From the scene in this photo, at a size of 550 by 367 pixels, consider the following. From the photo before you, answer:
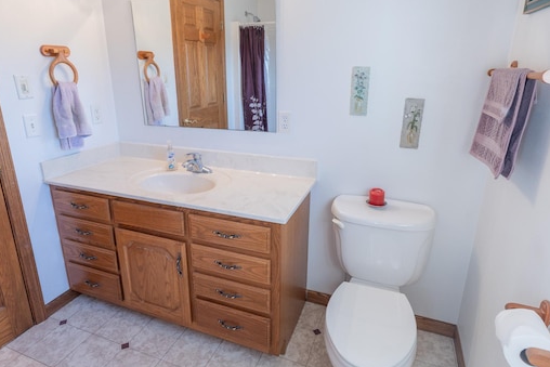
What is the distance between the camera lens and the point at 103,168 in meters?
2.00

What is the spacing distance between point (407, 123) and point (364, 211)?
18.3 inches

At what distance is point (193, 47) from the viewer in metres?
1.85

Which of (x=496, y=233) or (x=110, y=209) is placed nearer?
(x=496, y=233)

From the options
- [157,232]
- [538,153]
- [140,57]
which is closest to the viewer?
[538,153]

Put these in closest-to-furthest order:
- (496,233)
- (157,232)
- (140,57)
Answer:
(496,233)
(157,232)
(140,57)

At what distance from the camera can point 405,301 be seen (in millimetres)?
1496

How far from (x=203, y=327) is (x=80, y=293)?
971 millimetres

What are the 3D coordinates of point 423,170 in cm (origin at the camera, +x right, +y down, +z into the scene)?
(72, -6, 163)

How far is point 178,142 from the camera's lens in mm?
2080

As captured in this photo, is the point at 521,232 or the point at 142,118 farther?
the point at 142,118

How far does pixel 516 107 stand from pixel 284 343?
1419 mm

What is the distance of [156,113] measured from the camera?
206cm

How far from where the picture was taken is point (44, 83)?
68.4 inches

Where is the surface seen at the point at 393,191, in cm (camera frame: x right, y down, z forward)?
(60, 4, 170)

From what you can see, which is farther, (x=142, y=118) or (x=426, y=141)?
(x=142, y=118)

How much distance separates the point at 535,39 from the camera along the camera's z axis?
114 centimetres

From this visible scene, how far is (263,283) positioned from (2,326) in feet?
4.62

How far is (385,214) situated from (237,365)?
3.38 ft

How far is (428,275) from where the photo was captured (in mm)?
1799

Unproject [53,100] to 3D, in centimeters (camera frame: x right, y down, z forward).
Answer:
(-119, -45, 176)

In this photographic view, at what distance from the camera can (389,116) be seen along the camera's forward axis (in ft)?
5.26

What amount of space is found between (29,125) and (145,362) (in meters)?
1.34
